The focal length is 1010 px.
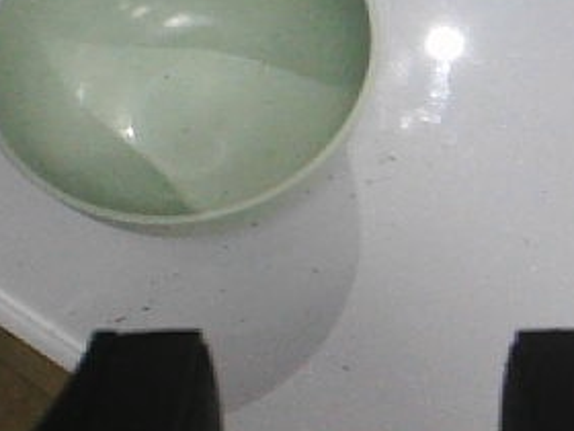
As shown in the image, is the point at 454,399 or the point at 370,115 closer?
the point at 454,399

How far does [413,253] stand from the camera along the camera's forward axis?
0.365 metres

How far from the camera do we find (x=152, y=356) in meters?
0.105

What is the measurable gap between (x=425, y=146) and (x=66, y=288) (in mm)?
141

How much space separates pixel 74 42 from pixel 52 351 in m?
0.111

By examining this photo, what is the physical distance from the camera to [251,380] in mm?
350

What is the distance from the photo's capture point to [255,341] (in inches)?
13.99

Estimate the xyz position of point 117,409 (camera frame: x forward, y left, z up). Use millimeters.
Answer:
(97, 16, -18)

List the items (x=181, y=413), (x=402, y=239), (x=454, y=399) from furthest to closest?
(x=402, y=239) > (x=454, y=399) > (x=181, y=413)

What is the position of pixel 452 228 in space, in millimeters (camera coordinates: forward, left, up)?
(367, -60, -5)

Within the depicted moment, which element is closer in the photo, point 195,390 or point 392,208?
point 195,390

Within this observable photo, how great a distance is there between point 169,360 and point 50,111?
10.53 inches

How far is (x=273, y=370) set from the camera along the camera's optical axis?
35.1 cm

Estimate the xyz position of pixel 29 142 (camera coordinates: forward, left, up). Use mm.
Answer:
(338, 85, 24)

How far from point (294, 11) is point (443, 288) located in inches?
4.57

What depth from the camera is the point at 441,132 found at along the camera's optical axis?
0.382 m

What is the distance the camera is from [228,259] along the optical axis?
367mm

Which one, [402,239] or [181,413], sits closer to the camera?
[181,413]

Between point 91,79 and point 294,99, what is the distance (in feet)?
0.247

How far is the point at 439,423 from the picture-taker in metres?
0.341

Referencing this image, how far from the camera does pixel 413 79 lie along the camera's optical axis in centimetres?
39.2

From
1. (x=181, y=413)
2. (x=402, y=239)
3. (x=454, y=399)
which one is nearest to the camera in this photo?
(x=181, y=413)

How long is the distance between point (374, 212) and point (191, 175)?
0.069 metres
